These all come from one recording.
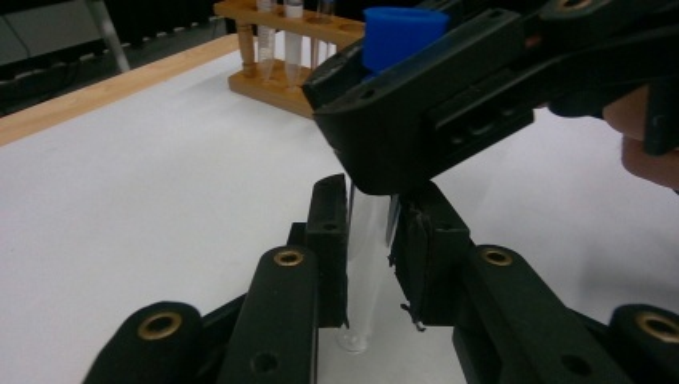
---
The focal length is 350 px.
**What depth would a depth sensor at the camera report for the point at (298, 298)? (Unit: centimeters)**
6.1cm

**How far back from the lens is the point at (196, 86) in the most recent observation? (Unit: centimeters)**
37.7cm

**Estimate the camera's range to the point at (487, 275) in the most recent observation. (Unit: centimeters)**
6.5cm

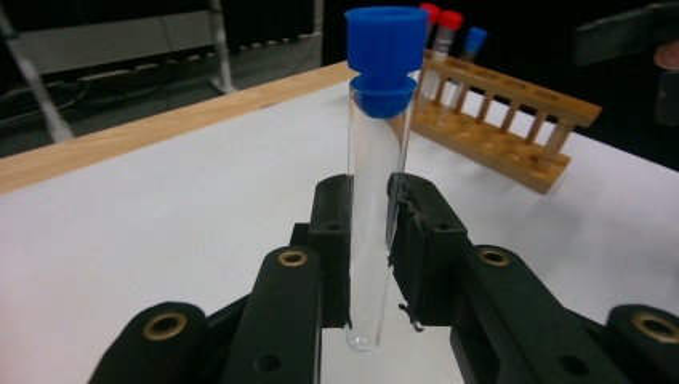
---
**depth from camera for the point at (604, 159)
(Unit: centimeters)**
40.8cm

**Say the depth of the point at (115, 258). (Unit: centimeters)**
25.2cm

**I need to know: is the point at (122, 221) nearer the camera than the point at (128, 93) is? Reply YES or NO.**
YES

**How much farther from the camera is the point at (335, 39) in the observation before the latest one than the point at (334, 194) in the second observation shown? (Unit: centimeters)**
18.1cm

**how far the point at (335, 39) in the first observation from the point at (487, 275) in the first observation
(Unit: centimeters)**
25.3cm

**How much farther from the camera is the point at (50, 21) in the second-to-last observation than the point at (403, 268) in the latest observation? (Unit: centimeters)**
121.9cm

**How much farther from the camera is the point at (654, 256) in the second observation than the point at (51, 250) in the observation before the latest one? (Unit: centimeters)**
7.9cm

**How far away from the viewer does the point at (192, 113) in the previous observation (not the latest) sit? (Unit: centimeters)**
33.6cm

